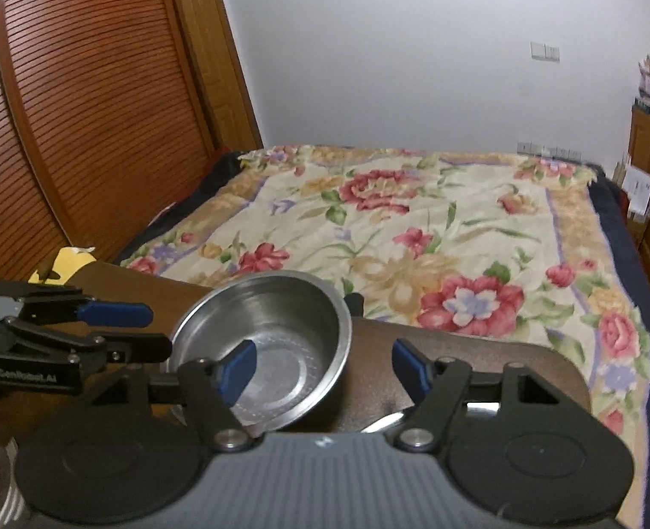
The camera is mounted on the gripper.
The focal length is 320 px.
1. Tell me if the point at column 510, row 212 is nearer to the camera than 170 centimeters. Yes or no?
Yes.
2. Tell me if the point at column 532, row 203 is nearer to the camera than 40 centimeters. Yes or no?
No.
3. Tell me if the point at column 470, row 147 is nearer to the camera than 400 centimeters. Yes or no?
Yes.
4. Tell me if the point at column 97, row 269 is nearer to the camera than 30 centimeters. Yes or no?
No.
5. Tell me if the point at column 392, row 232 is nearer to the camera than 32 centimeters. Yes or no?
No.
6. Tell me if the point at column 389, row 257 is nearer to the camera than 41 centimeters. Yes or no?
No.
